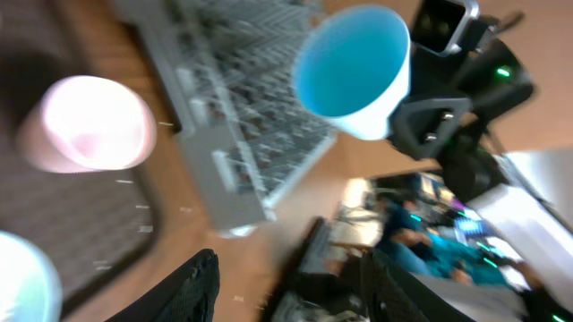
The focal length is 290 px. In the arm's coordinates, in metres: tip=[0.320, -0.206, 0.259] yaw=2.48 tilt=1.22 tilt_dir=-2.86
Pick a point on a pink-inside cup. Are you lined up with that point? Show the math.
Pink-inside cup: at (88, 131)
Going straight down, the gripper lands at: (11, 272)
Gap right in the image ≈ 0.013 m
Gap up in the image ≈ 0.120 m
Image right, in the arm's axes = (cos(yaw), sin(yaw)) = (cos(2.48), sin(2.48)) = (-0.789, 0.614)
Image up, in the arm's axes = (-sin(yaw), cos(yaw)) = (-0.614, -0.789)
Move = gap right × image right + gap up × image up = 0.013 × (-0.789, 0.614) + 0.120 × (-0.614, -0.789) = (-0.084, -0.087) m
New position = tip + move = (0.320, -0.206) + (-0.084, -0.087) = (0.236, -0.293) m
Distance to move = √((-0.084)² + (-0.087)²) = 0.121 m
Lined up (within 0.02 m)? 0.121 ≥ 0.02, so no
